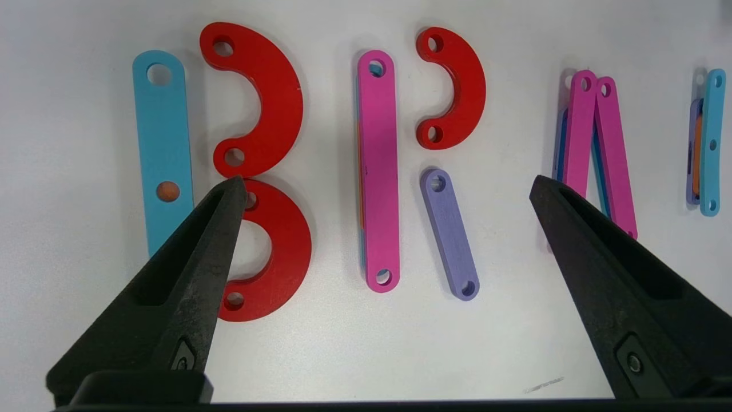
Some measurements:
Tell me the distance from the viewpoint to the pink bar near (377, 89). [mm] Spell it out. one hundred ninety-seven millimetres
I'm curious how wide the pink bar near (377, 89) is. [mm] Spell it out. twenty-one millimetres
